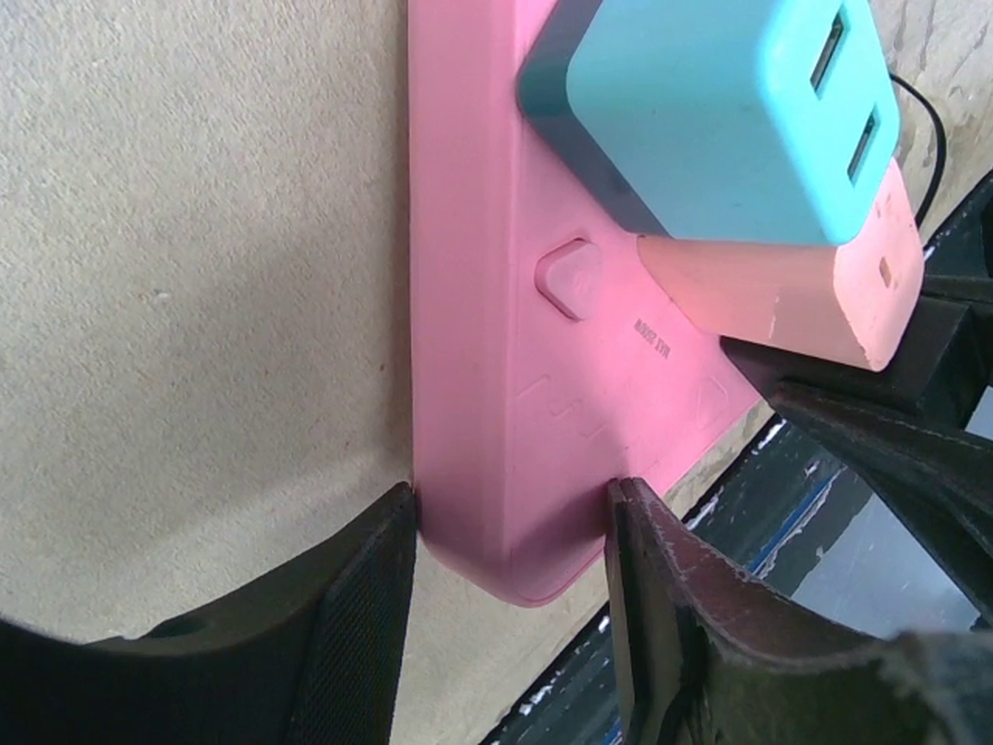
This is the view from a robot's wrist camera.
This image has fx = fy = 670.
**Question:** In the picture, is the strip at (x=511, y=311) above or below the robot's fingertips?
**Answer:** above

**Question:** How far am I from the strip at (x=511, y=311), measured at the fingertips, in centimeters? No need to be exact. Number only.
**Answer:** 5

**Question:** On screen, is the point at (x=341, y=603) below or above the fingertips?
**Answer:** below

